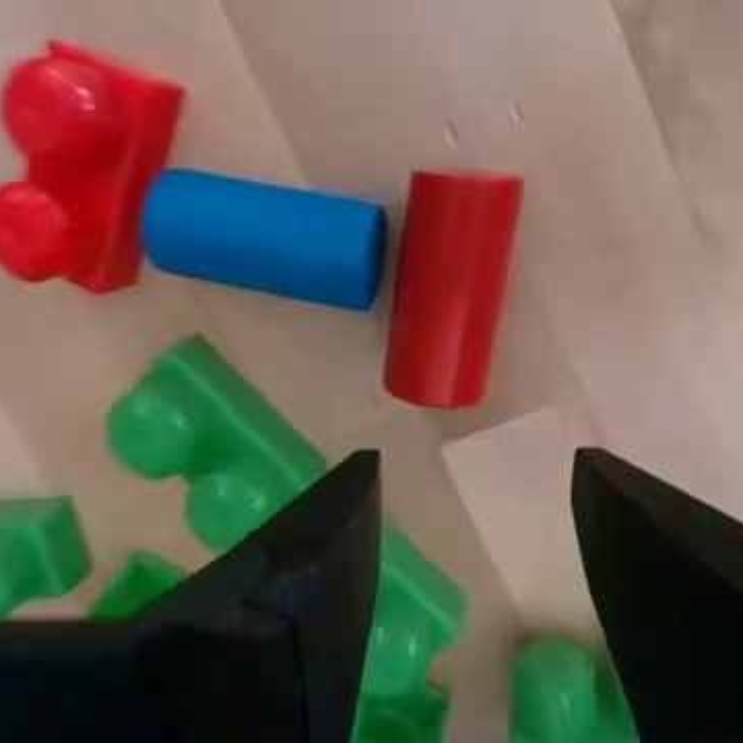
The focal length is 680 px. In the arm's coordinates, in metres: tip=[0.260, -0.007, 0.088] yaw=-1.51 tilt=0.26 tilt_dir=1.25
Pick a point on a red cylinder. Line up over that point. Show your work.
Red cylinder: at (453, 287)
Spot straight below the gripper: (537, 355)
Gap right in the image ≈ -0.020 m
Gap up in the image ≈ 0.022 m
Image right, in the arm's axes = (cos(yaw), sin(yaw)) = (cos(-1.51), sin(-1.51)) = (0.061, -0.998)
Image up, in the arm's axes = (-sin(yaw), cos(yaw)) = (0.998, 0.061)
Move = gap right * image right + gap up * image up = -0.020 * (0.061, -0.998) + 0.022 * (0.998, 0.061) = (0.021, 0.021) m
Target = tip + move = (0.260, -0.007) + (0.021, 0.021) = (0.281, 0.014) m
Length of the move = sqrt(0.021^2 + 0.021^2) = 0.030 m
Lined up before moving (within 0.02 m)? 0.030 >= 0.02, so no
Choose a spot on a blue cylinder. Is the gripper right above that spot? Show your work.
Blue cylinder: at (263, 236)
Spot straight below the gripper: (537, 355)
Gap right in the image ≈ -0.068 m
Gap up in the image ≈ 0.034 m
Image right, in the arm's axes = (cos(yaw), sin(yaw)) = (cos(-1.51), sin(-1.51)) = (0.061, -0.998)
Image up, in the arm's axes = (-sin(yaw), cos(yaw)) = (0.998, 0.061)
Move = gap right * image right + gap up * image up = -0.068 * (0.061, -0.998) + 0.034 * (0.998, 0.061) = (0.030, 0.070) m
Target = tip + move = (0.260, -0.007) + (0.030, 0.070) = (0.290, 0.063) m
Length of the move = sqrt(0.030^2 + 0.070^2) = 0.076 m
Lined up (within 0.02 m)? 0.076 >= 0.02, so no
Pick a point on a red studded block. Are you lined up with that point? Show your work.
Red studded block: at (69, 168)
Spot straight below the gripper: (537, 355)
Gap right in the image ≈ -0.118 m
Gap up in the image ≈ 0.051 m
Image right, in the arm's axes = (cos(yaw), sin(yaw)) = (cos(-1.51), sin(-1.51)) = (0.061, -0.998)
Image up, in the arm's axes = (-sin(yaw), cos(yaw)) = (0.998, 0.061)
Move = gap right * image right + gap up * image up = -0.118 * (0.061, -0.998) + 0.051 * (0.998, 0.061) = (0.044, 0.121) m
Target = tip + move = (0.260, -0.007) + (0.044, 0.121) = (0.304, 0.114) m
Length of the move = sqrt(0.044^2 + 0.121^2) = 0.129 m
Lined up (within 0.02 m)? 0.129 >= 0.02, so no
